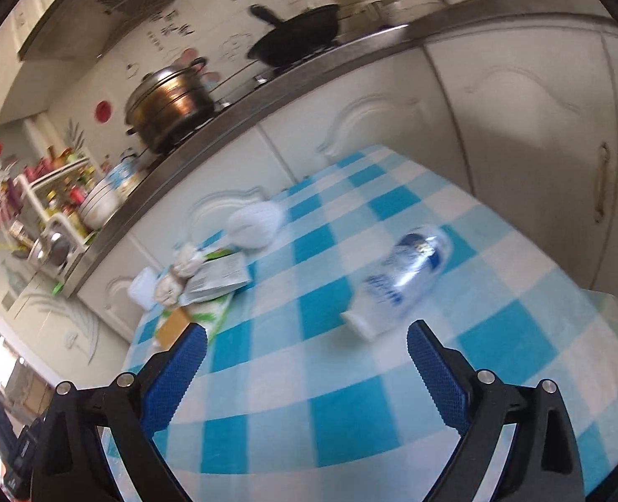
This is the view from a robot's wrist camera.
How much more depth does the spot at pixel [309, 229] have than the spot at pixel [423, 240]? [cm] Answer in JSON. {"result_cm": 17.6}
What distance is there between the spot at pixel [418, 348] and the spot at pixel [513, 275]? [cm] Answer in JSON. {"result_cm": 12.2}
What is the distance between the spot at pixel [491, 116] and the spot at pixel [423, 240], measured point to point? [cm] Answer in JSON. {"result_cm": 40.8}
